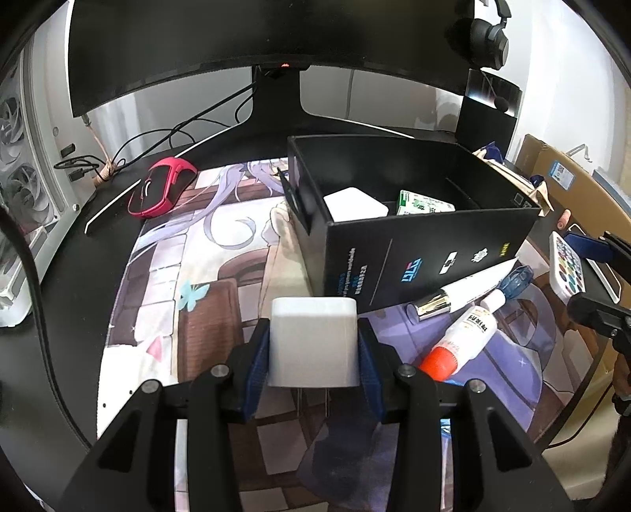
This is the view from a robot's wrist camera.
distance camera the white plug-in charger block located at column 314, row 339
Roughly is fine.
I'd say 10 cm.
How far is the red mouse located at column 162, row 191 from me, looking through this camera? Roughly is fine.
I'd estimate 21 cm.
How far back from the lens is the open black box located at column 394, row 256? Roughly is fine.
11 cm from the camera.
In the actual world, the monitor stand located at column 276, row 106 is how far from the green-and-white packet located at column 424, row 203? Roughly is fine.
About 34 cm, straight-line.
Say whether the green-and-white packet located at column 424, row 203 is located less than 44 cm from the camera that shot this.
yep
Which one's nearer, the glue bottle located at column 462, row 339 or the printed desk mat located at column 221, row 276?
the glue bottle
